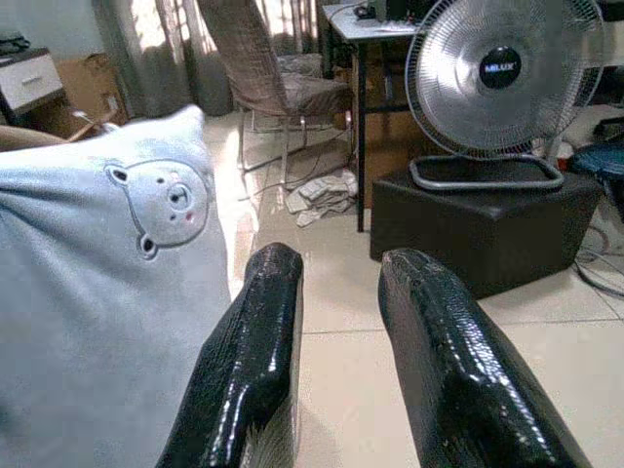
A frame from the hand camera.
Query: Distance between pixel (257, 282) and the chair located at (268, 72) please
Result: It's about 60.5in.
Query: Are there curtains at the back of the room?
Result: Yes, curtains are hanging at the back of the room.
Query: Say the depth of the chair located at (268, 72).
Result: The camera is 58.3in from the chair located at (268, 72).
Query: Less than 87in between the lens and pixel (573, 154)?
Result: yes
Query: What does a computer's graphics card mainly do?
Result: It processes and produces the images shown on the screen.
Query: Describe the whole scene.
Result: This is an indoor room with a pale tiled floor, seen past two shiny black gripper fingers. A light blue cloth with an animal face is on the left, and a large metal fan rests on a dark box on the right. Behind them are a chair, a desk, some cardboard and curtains with bright light coming through.
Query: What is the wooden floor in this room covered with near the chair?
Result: The floor isn't wooden; it is pale tile, with some crumpled cloth or paper-like material lying near the chair.
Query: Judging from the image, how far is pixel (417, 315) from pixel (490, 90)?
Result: About 40.9in apart.
